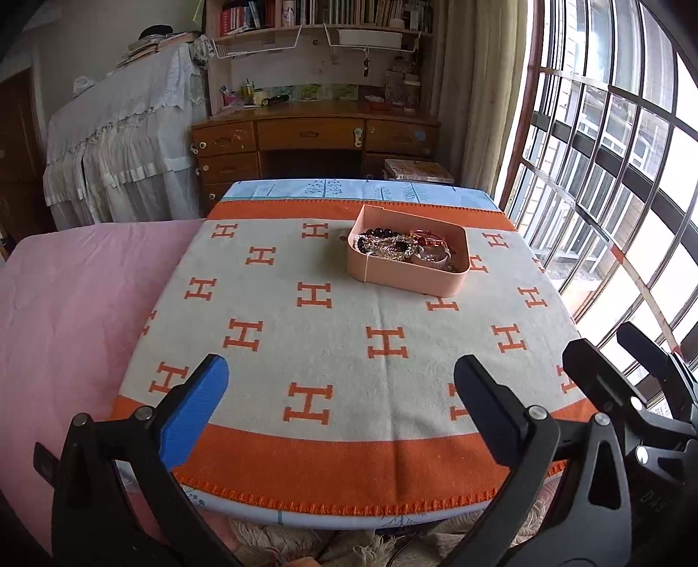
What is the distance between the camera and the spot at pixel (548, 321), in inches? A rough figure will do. 13in
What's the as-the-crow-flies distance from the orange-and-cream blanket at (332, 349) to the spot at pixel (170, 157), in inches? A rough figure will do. 52in
